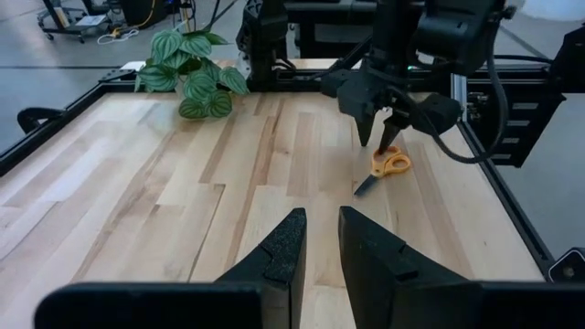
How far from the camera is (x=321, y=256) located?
1.067ft

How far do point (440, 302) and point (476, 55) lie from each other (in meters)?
0.327

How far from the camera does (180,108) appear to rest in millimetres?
528

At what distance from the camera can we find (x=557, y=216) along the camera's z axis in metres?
1.343

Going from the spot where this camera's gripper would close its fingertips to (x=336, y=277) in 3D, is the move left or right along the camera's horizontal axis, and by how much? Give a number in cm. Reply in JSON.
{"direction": "right", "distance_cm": 3.3}

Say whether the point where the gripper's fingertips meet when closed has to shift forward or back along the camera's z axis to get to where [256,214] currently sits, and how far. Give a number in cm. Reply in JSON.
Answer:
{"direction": "forward", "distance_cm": 26.6}

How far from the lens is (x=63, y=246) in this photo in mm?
351

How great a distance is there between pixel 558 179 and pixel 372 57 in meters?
1.732

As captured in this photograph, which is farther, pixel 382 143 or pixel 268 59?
pixel 268 59

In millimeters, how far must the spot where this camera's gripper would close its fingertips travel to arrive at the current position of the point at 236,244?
256

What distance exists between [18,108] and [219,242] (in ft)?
10.899

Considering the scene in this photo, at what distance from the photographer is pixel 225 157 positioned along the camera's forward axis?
466 millimetres

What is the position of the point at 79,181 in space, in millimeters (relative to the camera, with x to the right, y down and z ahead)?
(-323, 21, 440)

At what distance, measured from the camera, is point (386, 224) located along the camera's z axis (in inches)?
13.95

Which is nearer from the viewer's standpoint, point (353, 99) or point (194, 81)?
point (353, 99)

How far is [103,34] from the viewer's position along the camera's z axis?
415.1 centimetres

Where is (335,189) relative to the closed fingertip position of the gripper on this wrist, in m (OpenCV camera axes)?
(0.045, 0.011, 0.292)

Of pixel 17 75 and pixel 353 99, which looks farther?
pixel 17 75

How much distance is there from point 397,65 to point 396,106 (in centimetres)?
5.0

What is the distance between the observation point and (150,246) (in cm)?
34.6

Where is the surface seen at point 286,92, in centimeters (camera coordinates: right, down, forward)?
(-1.8, -15.6, 62.1)

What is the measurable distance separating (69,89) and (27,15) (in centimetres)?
372.4

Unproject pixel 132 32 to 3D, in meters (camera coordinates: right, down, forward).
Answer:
(-2.345, -1.938, 4.218)

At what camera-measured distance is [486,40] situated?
0.293 m

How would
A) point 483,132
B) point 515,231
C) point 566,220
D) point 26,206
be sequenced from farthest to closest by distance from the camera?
point 566,220, point 483,132, point 26,206, point 515,231

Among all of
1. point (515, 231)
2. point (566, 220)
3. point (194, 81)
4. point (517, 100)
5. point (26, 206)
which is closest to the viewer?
point (515, 231)

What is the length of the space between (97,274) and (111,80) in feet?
1.683
